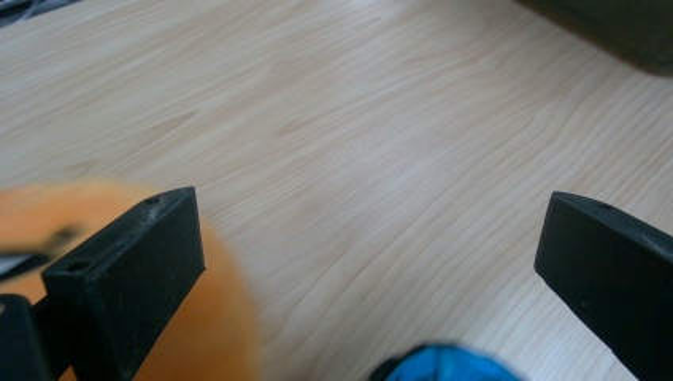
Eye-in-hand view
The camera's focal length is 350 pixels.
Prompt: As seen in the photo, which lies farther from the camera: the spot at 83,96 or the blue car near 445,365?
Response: the spot at 83,96

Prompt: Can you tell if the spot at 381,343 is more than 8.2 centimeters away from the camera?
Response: yes

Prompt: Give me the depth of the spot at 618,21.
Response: about 27.9 centimeters

